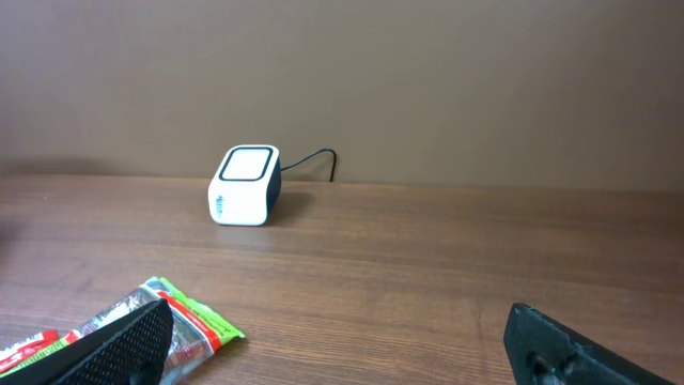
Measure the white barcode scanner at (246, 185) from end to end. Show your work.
Real size ≈ 10.3 cm
Edges: (210, 185), (280, 185)
Size in pixels = 280 − 210 = 70 px
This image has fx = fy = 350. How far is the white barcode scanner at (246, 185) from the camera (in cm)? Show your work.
Distance from the camera = focal length × real size / size in pixels = 350 × 10.3 / 70 = 51.5 cm
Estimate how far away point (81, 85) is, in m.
0.66
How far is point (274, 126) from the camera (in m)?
0.62
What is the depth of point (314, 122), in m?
0.61
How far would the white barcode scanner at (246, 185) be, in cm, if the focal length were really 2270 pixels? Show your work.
Distance from the camera = focal length × real size / size in pixels = 2270 × 10.3 / 70 = 334.0 cm
